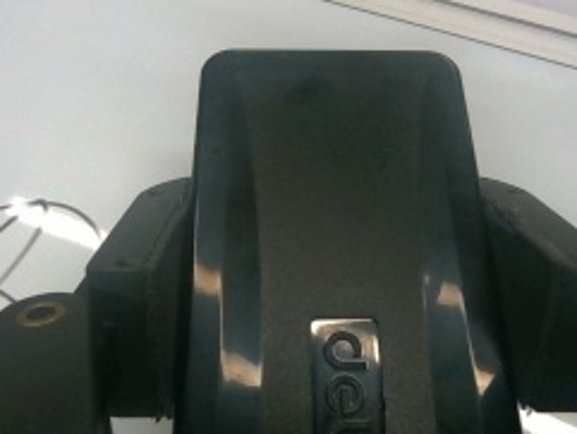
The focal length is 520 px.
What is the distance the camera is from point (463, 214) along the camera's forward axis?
0.261ft

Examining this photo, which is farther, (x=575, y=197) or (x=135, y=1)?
(x=135, y=1)

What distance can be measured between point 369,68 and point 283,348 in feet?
0.163

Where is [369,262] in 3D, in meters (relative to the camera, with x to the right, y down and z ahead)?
(0.012, 0.007, 0.075)

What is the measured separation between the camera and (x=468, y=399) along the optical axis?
0.222 feet

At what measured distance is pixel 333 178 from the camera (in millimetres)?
80

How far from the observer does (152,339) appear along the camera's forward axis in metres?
0.068

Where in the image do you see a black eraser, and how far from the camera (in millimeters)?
(329, 209), 78 millimeters

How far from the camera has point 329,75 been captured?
0.089 meters

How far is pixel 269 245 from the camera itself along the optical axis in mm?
76

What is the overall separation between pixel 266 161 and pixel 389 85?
2.5cm

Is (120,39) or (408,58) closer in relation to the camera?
(408,58)

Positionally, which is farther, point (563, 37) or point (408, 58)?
point (563, 37)

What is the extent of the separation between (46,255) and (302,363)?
0.266 feet

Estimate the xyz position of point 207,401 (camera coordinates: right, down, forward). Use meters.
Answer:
(-0.011, 0.024, 0.067)

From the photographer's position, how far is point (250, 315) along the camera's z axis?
0.072 metres

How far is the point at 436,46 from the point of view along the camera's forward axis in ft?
0.484
